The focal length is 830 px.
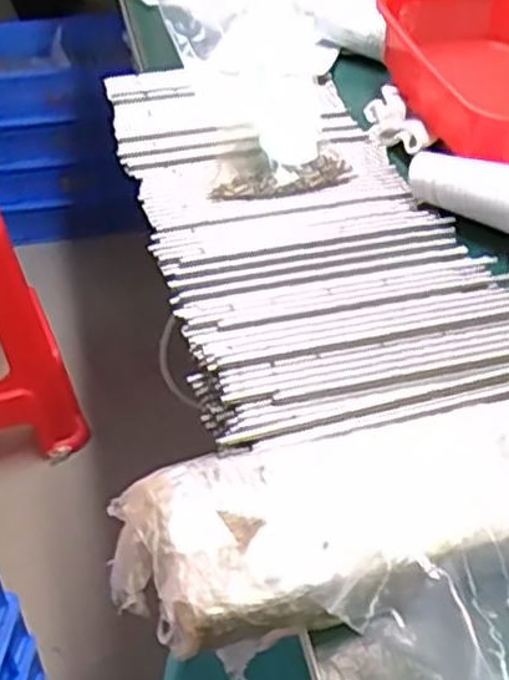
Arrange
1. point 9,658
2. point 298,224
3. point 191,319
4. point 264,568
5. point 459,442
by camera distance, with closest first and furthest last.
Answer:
point 264,568 < point 459,442 < point 191,319 < point 298,224 < point 9,658

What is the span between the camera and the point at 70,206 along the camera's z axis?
1972 millimetres

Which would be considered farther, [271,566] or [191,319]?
[191,319]

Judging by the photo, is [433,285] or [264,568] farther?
[433,285]

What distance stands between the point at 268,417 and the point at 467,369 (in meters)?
0.146

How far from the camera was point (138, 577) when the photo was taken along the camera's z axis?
1.530 ft

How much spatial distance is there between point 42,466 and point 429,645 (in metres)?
1.167

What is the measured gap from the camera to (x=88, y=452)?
1.513 metres

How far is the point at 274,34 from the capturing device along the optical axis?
1054 mm

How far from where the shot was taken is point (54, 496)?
4.931 ft

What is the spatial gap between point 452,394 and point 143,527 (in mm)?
228

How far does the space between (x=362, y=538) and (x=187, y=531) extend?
100 millimetres

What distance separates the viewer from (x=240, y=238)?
0.760 meters

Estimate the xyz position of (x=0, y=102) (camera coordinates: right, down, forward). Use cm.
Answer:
(-53.5, -49.6, 182.1)

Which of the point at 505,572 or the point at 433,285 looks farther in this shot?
the point at 433,285

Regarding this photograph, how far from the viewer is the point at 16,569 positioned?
1.499 metres

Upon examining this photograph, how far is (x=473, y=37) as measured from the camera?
3.391 feet

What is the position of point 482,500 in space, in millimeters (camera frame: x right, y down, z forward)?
(134, 94, 483)

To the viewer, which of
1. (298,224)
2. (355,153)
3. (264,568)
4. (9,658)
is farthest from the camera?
(9,658)

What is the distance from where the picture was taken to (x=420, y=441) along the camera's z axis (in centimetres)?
52.5

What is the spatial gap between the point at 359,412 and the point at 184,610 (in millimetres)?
186

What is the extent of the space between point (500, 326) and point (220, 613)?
308 millimetres

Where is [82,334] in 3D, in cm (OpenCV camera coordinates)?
(-36.1, -1.0, 176.5)
